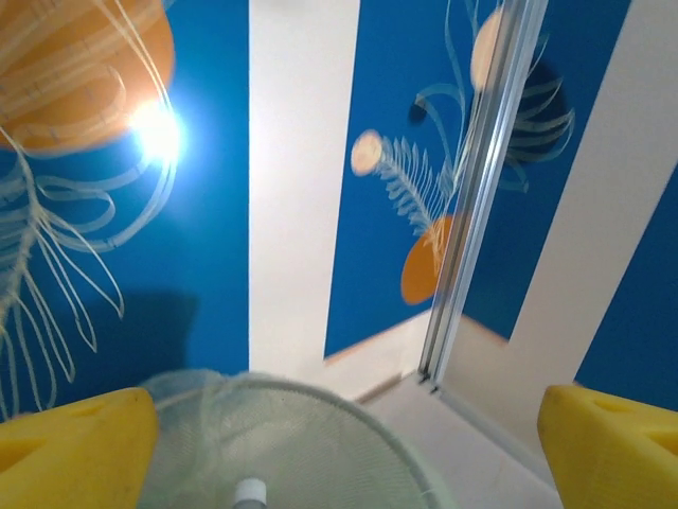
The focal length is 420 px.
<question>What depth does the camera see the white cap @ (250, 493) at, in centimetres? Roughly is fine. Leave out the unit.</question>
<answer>39</answer>
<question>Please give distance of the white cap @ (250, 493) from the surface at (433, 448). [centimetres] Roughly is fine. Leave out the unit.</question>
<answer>36</answer>
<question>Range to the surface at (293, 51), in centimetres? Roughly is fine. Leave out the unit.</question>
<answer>39</answer>
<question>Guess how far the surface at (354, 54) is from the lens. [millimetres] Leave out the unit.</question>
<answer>436</answer>
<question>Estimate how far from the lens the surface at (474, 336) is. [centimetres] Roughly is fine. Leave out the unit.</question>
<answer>76</answer>
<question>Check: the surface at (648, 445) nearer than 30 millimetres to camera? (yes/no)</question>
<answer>No</answer>
